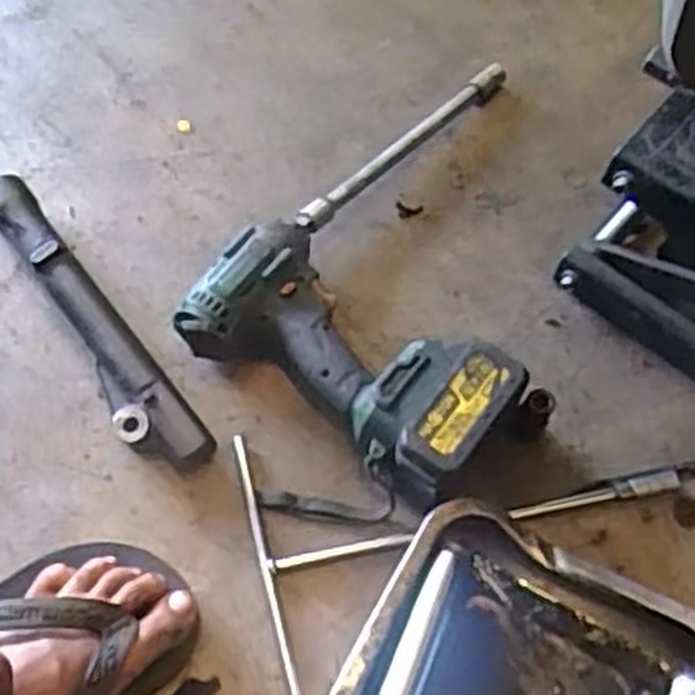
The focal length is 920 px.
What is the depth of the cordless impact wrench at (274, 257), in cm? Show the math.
Edge pixels: (451, 97), (448, 474)
Physical size across the line of sight ≈ 29.8 cm
Apparent size = √((451 - 448)² + (474 - 97)²) = 377 px
Depth = focal length × physical size / apparent size = 920 × 29.8 / 377 = 72.7 cm
